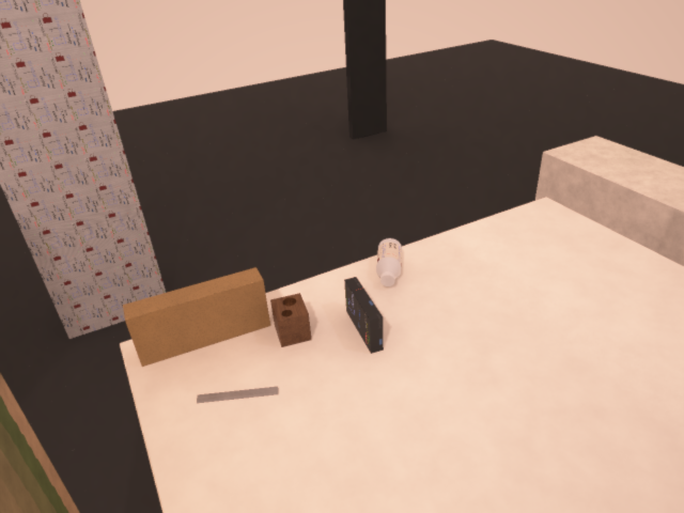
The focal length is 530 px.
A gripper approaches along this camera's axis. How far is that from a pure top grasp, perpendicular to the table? about 57 deg
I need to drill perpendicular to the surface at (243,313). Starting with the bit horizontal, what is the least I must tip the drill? about 0 deg
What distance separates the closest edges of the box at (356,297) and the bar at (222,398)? about 7.1 inches
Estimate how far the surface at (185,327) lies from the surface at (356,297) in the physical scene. about 12.6 inches
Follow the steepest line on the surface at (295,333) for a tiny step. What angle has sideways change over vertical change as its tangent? about 0 deg
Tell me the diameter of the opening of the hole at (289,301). about 1.0 inches
